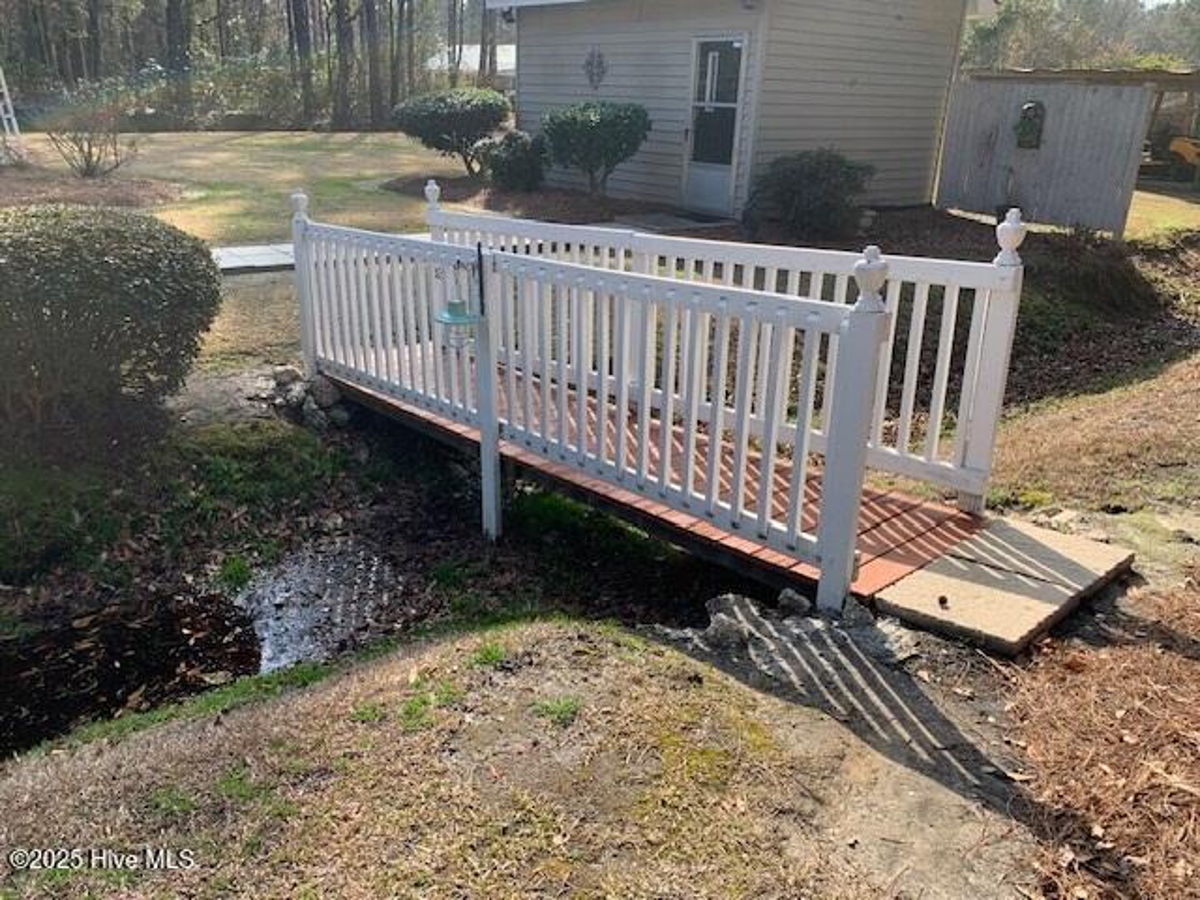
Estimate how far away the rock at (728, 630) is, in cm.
315.6
